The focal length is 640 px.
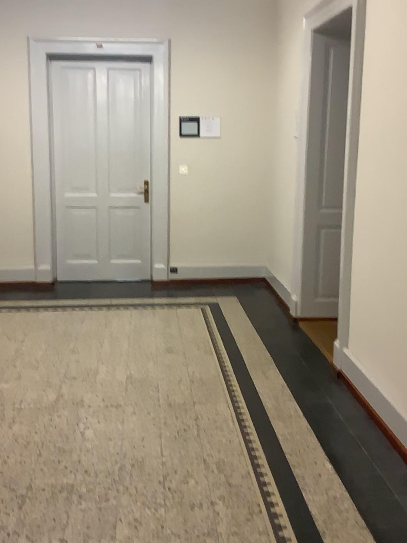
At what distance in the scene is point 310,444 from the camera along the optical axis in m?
3.29

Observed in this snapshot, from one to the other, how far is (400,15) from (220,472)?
2406 mm

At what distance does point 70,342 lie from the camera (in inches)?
187

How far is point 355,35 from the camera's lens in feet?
12.3

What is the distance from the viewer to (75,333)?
4.97 m

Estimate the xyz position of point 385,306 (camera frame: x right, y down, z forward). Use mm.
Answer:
(974, 185, 3470)

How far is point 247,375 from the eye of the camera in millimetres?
4170

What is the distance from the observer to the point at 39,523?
2.62 m

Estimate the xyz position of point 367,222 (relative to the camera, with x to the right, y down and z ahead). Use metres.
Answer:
(0.96, -0.29, 3.75)

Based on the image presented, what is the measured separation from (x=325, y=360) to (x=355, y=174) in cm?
141

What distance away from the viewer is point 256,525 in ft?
8.68

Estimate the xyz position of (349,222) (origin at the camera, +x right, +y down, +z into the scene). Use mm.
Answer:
(879, -297, 3854)

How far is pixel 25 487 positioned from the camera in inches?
113

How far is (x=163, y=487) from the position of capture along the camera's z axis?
2.89 m

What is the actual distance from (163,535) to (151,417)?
1.03 metres
